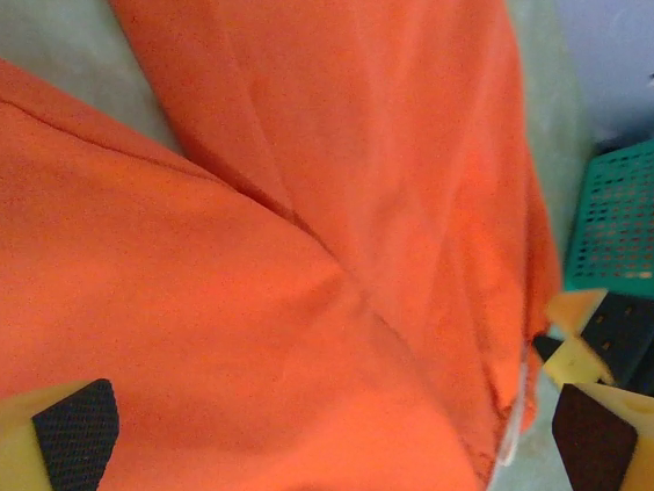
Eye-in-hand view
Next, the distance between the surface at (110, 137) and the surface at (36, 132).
22 millimeters
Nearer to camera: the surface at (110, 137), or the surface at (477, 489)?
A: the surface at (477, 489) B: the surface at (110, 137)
B
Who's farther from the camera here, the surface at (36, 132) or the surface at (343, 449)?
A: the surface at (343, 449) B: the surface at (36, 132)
A
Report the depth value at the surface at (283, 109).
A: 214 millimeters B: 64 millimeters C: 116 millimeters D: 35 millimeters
A
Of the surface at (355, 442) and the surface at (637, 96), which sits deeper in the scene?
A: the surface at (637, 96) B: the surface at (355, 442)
A
